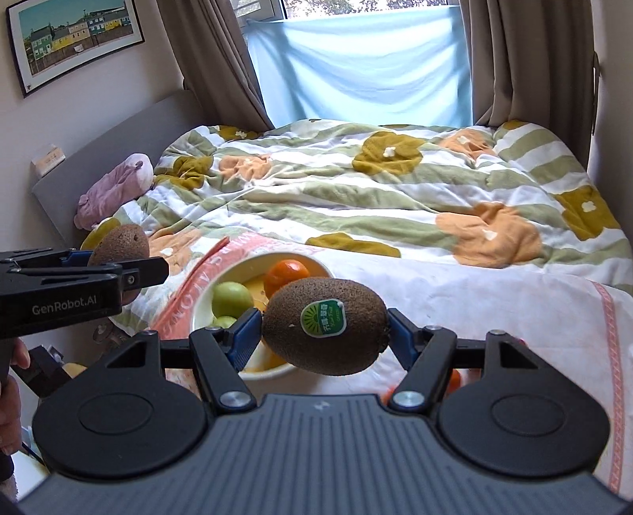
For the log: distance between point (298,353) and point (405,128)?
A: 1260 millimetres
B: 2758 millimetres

A: 1260 millimetres

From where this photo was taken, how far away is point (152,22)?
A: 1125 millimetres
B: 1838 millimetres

A: 1125 millimetres

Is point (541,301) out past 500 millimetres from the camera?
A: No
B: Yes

A: No

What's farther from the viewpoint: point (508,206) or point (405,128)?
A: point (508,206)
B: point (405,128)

B: point (405,128)

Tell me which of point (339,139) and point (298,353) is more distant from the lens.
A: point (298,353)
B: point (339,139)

B: point (339,139)

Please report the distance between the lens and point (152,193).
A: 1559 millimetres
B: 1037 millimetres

B: 1037 millimetres

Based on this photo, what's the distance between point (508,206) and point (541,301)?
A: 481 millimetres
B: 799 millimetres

A: 481 millimetres

